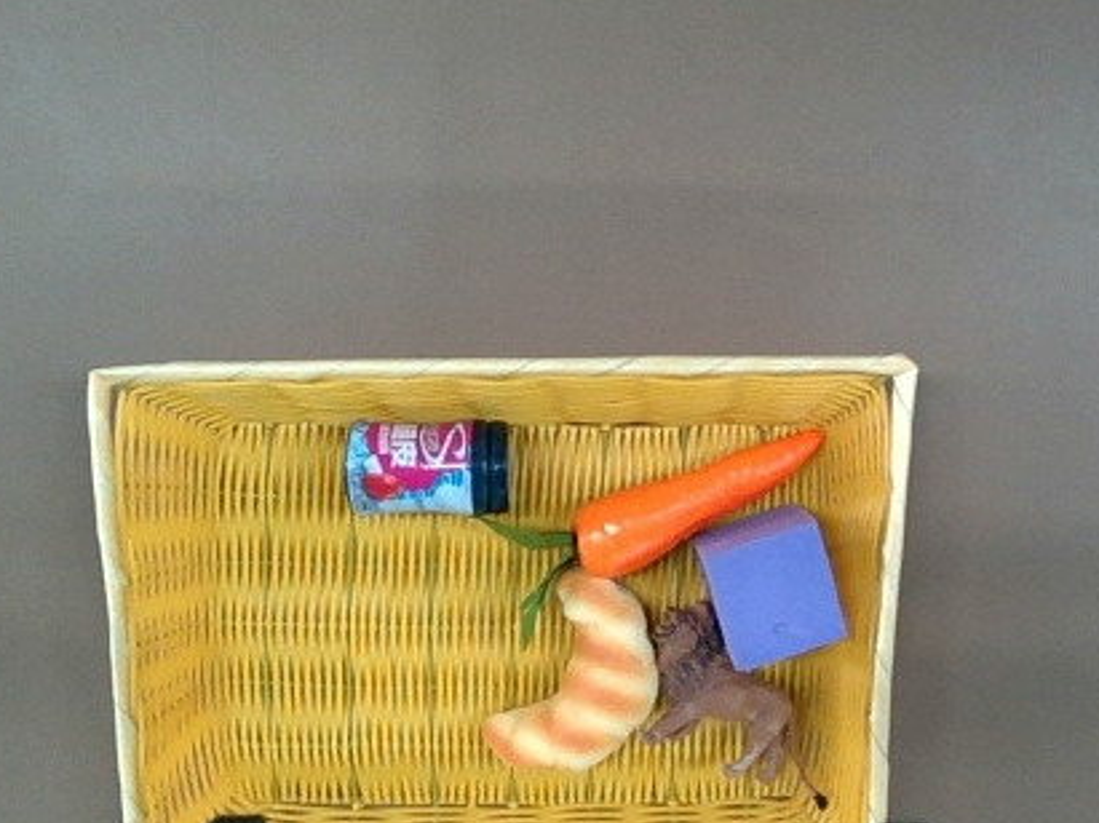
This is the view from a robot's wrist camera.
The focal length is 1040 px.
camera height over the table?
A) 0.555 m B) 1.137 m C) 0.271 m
A) 0.555 m

